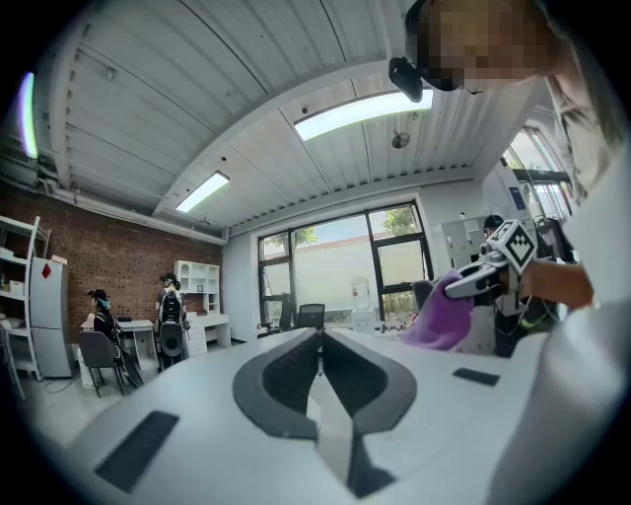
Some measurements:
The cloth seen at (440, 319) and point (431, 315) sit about 0.02 m from each other.
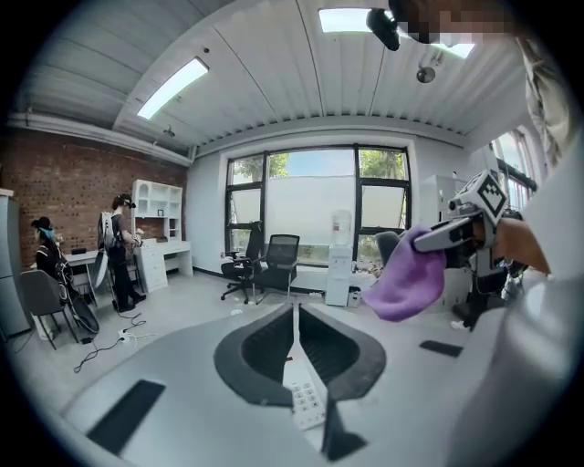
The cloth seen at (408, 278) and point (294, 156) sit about 2.76 m from each other.
